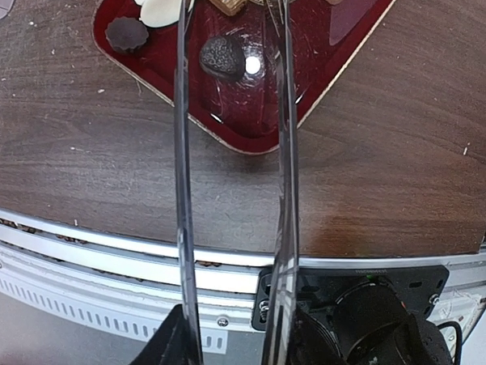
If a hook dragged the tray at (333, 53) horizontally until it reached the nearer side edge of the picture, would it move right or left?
Right.
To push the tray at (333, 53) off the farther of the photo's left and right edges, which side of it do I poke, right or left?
Right.
